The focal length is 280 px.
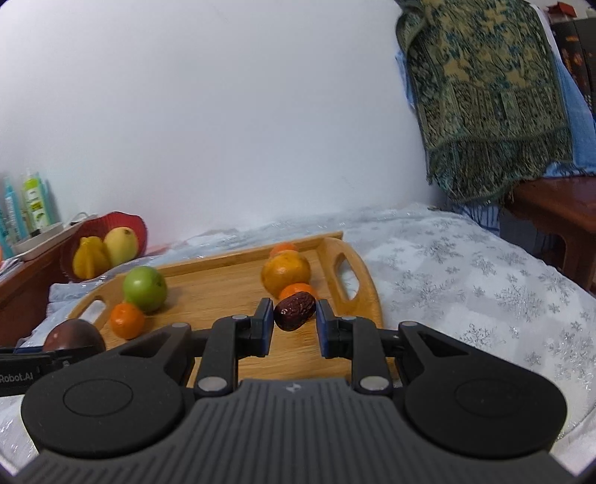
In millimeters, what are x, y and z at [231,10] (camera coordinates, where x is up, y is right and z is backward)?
(575, -164, -515)

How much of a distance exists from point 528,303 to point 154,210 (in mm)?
798

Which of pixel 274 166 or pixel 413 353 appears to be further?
pixel 274 166

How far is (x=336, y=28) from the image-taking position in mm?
545

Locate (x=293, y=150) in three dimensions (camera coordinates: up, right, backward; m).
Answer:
(0.213, -0.006, -0.652)

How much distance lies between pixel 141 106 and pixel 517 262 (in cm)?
85.0

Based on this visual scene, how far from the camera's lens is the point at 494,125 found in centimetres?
51.9

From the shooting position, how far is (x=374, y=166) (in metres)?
0.67

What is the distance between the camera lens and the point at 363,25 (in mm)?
541

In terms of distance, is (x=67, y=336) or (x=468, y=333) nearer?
(x=67, y=336)

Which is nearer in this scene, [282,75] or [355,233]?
[355,233]

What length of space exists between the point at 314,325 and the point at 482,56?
75.9 centimetres

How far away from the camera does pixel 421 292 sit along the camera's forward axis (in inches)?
10.62

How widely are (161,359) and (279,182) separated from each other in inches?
25.05

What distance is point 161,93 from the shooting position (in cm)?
58.0

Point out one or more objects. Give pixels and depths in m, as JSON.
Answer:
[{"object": "red date", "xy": [294, 311], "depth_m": 0.137}]

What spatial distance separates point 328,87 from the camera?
60.2 centimetres

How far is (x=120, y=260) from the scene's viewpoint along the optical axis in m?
0.45
